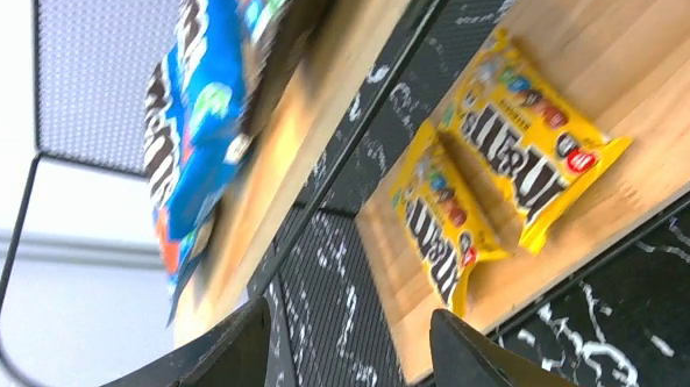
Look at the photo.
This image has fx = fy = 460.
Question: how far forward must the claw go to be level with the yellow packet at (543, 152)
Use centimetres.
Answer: 8.9 centimetres along the approach axis.

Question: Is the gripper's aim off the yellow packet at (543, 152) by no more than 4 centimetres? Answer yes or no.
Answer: No

